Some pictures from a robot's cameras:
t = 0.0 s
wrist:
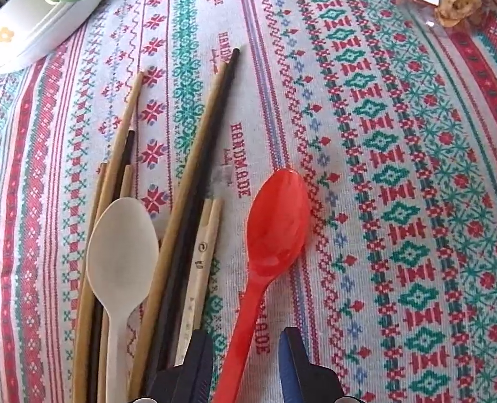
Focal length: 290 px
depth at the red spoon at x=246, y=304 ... 0.14 m
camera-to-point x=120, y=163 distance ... 0.19 m
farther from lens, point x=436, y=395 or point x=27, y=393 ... point x=27, y=393
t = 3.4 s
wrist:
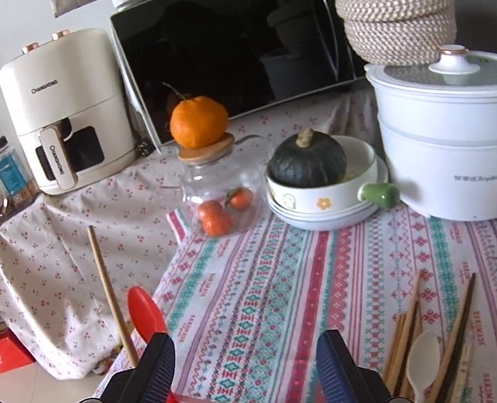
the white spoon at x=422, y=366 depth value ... 0.26 m
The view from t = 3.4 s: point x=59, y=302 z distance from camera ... 0.65 m
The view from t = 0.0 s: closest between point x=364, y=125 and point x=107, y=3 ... point x=364, y=125
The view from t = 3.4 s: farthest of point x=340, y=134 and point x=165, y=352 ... point x=340, y=134
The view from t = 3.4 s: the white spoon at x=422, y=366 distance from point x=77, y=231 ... 0.64 m
